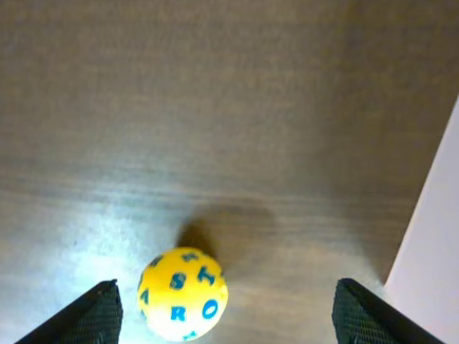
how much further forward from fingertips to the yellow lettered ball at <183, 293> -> Around 0.099 meters
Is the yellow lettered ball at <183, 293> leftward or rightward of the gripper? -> Left
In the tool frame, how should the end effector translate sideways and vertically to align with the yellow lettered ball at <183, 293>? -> Left by 0.031 meters, down by 0.097 meters
